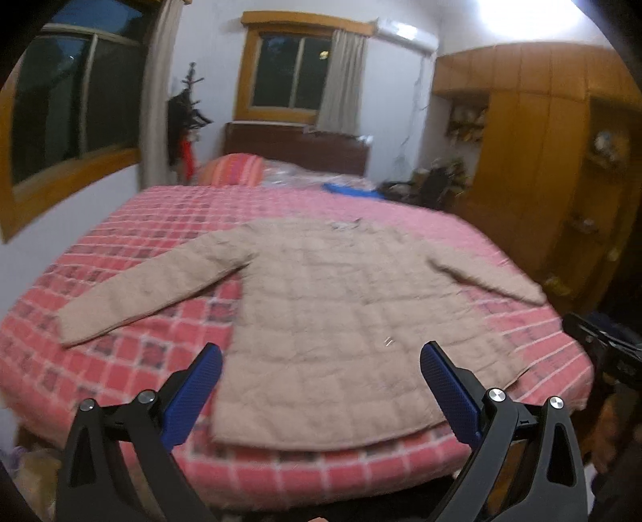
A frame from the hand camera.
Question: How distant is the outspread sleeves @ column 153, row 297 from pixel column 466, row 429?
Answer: ~44.6 centimeters

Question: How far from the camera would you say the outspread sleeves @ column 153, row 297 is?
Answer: ~35.1 centimeters

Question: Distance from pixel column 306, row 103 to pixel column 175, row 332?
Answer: ~312.9 centimeters

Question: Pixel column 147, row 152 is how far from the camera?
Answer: ~153.9 centimeters

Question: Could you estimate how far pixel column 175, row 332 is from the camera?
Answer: ~31.8 centimeters

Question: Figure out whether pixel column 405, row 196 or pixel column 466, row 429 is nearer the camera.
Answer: Pixel column 466, row 429

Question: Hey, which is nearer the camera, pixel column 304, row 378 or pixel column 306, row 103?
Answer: Pixel column 304, row 378

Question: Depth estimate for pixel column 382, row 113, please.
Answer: ~262.6 centimeters

